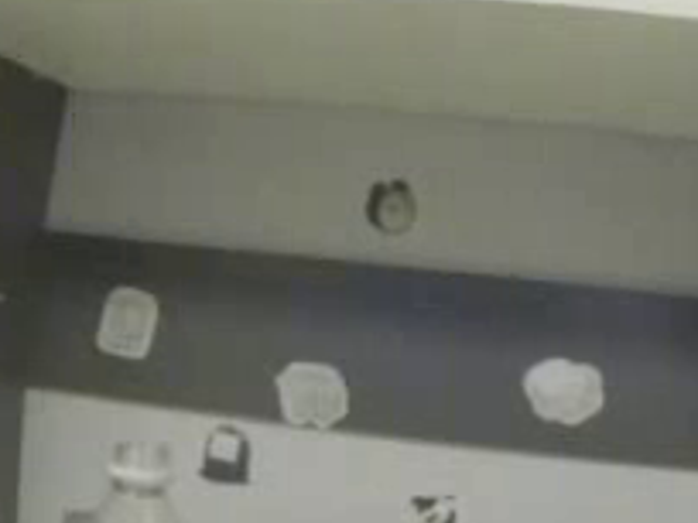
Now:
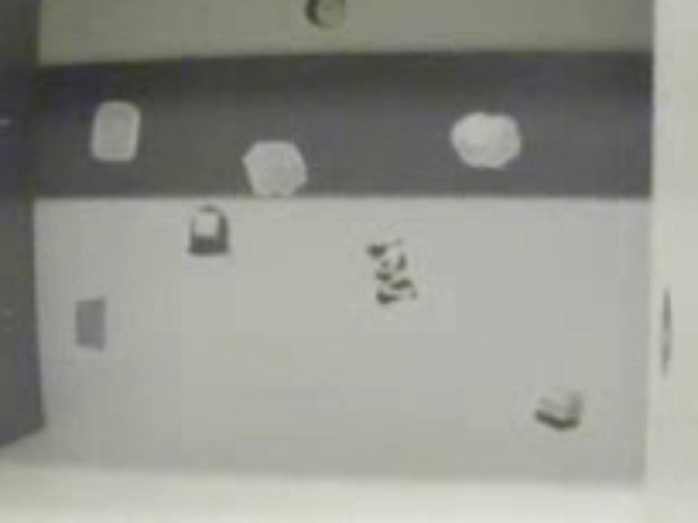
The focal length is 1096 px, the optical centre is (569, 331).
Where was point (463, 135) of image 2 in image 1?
[538, 381]
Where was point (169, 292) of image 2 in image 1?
[174, 519]
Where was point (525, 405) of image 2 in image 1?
out of view
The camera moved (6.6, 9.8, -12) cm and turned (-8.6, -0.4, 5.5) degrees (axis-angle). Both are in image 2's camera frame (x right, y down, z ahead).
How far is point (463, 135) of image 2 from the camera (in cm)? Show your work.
Same point in image 1: (538, 381)
Lens distortion: too large to triangulate
Estimated depth ≈ 82.6 cm
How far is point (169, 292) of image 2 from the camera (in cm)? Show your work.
Same point in image 1: (174, 519)
Lens distortion: too large to triangulate
Estimated depth ≈ 85.6 cm
